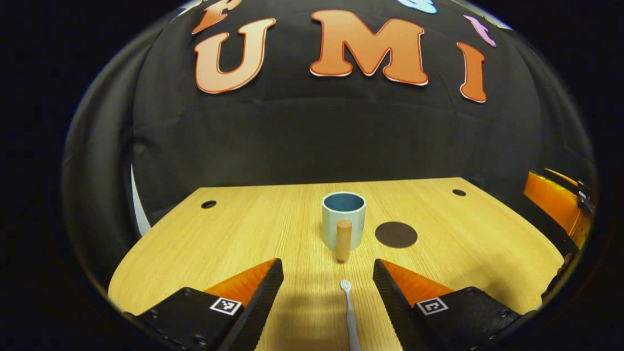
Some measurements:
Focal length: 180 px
(1) Work out which of the wooden peg-like handle at [343, 239] and the dark round coaster at [396, 235] is closer to the camera.
Solution: The wooden peg-like handle.
(2) how far between the wooden peg-like handle at [343, 239] and pixel [318, 249]
Solution: Roughly 0.095 m.
(3) Looking at this photo, is pixel [359, 184] or the wooden desk at [239, 242] farther from where the picture was taken?
Solution: Pixel [359, 184].
